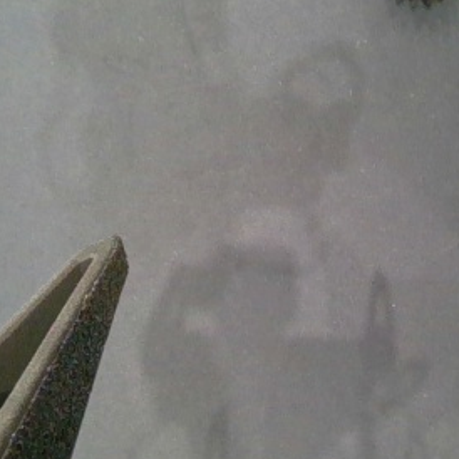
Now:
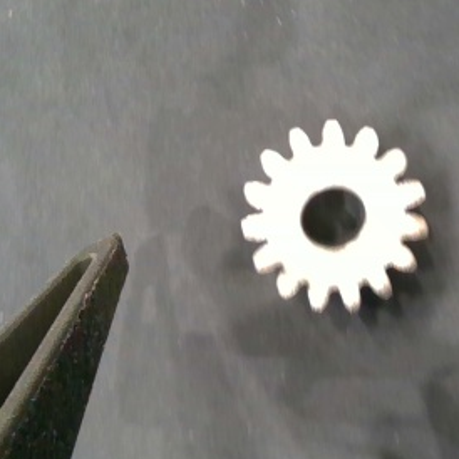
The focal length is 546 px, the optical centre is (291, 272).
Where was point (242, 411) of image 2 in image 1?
[336, 54]
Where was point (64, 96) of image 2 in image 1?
out of view
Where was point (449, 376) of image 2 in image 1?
[447, 74]
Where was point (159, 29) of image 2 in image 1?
out of view
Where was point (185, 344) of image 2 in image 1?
[320, 5]
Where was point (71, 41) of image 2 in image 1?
out of view
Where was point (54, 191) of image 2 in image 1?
out of view
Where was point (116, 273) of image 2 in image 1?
on the gripper
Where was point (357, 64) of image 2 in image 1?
out of view
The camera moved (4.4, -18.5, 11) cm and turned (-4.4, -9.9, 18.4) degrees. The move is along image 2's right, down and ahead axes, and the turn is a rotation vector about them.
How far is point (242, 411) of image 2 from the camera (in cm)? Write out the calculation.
Same point in image 1: (336, 54)
Lens distortion: small
Corrected for the turn = (336, 54) rotated by (4.4, 9.9, -18.4) degrees = (352, -19)
Shift in y = -19 - 411 = -430 px
Pixels from centre = -19 - 272 = -291 px
Depth = (focal length × move down - pixels from centre × move ahead) / shift = (546 × (-18.5) - (-291) × 11) / (-430) = (-10101 - (-3201)) / (-430) = -6900 / (-430) = 16.0 cm
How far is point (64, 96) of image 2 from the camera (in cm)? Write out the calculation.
Same point in image 1: out of view, so can't triangulate
Estimated depth ≈ 14.7 cm
